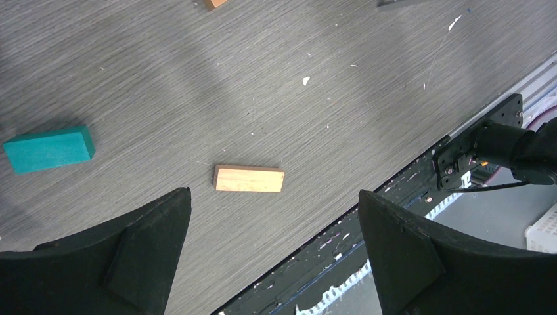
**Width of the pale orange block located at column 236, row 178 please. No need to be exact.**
27 millimeters

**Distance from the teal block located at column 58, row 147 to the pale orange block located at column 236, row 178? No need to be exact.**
152 millimeters

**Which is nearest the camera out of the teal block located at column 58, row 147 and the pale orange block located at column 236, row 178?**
The teal block

